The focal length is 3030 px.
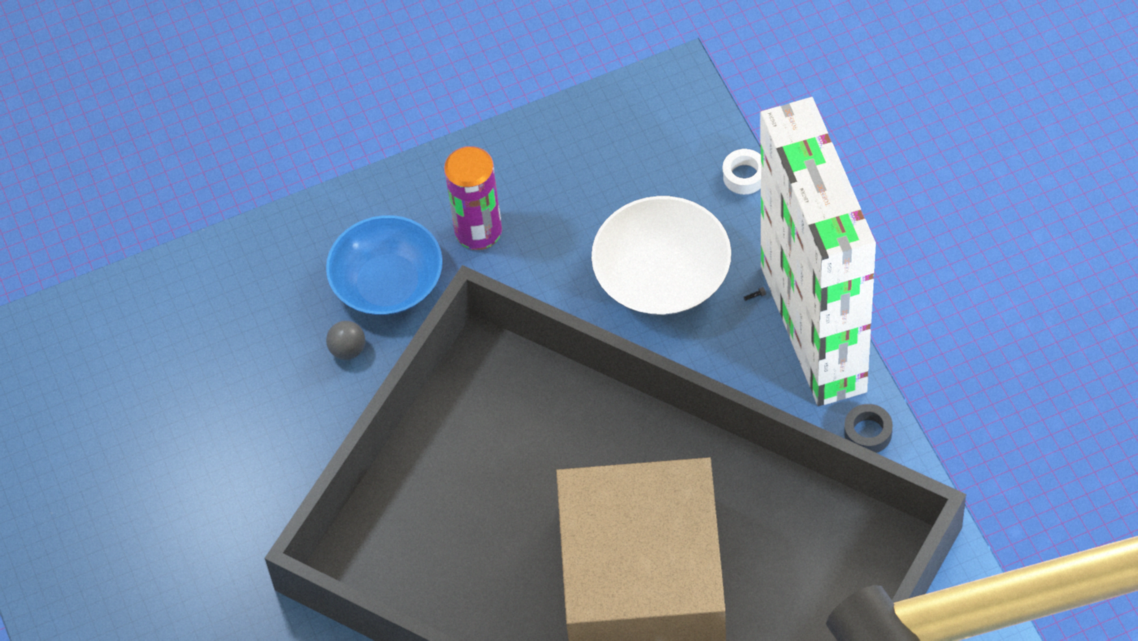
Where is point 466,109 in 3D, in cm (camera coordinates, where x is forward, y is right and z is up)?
(453.5, -15.3, 31.6)

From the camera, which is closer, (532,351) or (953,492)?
(953,492)

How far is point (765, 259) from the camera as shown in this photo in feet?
10.81

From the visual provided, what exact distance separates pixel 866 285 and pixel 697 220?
0.33m

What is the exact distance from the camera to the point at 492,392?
10.721 feet

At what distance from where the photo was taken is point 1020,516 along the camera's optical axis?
4129mm

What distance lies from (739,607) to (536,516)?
238 millimetres

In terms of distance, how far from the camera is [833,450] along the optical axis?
3.13m

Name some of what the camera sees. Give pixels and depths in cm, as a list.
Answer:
- ball (345, 340): 326.9 cm

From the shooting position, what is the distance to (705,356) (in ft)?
10.76

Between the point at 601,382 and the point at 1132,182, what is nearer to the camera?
the point at 601,382

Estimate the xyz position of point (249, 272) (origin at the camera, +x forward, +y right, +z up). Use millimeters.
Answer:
(3369, -355, 54)

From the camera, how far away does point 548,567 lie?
315.5 centimetres

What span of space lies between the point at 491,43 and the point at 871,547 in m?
1.65

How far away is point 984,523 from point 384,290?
1.14 meters

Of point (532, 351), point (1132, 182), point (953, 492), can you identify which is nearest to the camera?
point (953, 492)

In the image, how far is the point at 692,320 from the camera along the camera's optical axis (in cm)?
330.4

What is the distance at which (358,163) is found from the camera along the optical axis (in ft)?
14.75
